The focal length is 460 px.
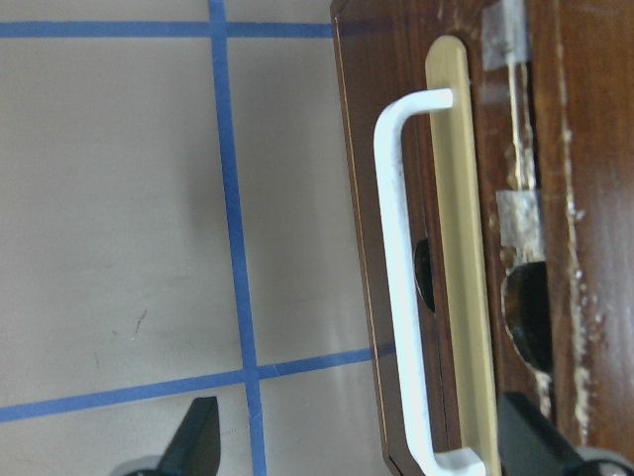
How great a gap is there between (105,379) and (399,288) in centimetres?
22.8

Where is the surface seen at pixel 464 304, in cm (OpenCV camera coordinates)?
(6.1, 2.7, 19.3)

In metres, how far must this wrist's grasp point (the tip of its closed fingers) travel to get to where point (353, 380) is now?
0.203

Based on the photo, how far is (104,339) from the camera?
1.012 feet

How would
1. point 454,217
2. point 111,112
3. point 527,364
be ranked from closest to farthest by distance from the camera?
point 527,364, point 454,217, point 111,112

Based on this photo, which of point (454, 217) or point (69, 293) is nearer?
point (454, 217)

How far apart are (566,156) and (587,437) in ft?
0.297

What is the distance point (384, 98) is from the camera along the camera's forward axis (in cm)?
25.8

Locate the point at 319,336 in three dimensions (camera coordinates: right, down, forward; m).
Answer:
(0.000, 0.073, 0.346)

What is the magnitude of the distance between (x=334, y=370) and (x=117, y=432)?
158 millimetres

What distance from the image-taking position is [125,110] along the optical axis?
29.8 cm

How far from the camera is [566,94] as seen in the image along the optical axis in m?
0.136

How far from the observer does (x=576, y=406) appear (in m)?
0.147

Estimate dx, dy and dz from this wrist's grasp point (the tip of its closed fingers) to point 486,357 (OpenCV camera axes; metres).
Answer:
(0.054, -0.011, 0.023)

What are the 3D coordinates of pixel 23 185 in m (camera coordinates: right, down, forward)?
(-0.186, -0.034, 0.288)

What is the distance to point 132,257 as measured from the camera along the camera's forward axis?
308mm

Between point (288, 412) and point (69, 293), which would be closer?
point (69, 293)

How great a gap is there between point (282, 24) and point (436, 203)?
7.49 inches

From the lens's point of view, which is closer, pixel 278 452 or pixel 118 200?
pixel 118 200

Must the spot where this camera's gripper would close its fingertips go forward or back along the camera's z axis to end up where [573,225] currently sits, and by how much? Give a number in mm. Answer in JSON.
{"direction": "back", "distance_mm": 21}

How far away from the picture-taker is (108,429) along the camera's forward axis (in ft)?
1.032

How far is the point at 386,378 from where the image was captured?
1.109 feet

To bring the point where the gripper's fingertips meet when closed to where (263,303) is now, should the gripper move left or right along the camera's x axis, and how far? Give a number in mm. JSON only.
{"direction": "left", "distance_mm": 53}

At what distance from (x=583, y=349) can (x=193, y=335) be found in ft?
0.819

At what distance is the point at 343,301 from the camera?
348 millimetres

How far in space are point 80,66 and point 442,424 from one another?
29.8 centimetres

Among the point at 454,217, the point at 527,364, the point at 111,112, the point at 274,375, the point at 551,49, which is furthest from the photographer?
the point at 274,375
